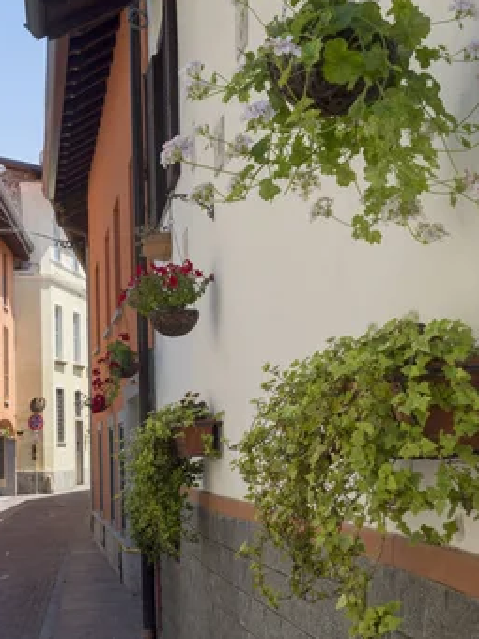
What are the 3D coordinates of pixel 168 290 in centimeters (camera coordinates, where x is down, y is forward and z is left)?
(-18, 678, 43)

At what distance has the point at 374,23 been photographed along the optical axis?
251 centimetres

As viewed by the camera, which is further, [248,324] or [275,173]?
[248,324]

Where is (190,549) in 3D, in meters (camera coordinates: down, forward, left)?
(1.58, 7.69, 0.34)

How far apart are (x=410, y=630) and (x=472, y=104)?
1405mm

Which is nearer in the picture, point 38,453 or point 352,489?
point 352,489

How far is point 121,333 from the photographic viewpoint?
577 inches

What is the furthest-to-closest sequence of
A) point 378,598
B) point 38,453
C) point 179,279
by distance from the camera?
point 38,453, point 179,279, point 378,598

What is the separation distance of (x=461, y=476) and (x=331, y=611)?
5.48 feet

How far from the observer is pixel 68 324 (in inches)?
1709

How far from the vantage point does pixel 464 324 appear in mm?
2703

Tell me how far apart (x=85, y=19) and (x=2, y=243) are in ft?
84.8

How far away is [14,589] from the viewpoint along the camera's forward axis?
1511cm

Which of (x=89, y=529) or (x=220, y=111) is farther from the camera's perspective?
(x=89, y=529)

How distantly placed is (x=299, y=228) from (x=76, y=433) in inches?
1592

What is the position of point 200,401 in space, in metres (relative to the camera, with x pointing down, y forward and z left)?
(0.55, 7.46, 0.26)

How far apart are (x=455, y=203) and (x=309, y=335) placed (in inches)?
66.2

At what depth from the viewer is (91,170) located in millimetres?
19740

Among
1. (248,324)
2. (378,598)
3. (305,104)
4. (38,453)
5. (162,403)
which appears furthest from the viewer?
(38,453)

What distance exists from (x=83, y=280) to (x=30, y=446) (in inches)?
295

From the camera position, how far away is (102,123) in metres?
16.7

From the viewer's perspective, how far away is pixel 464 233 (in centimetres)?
279

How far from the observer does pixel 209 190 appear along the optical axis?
12.8 ft
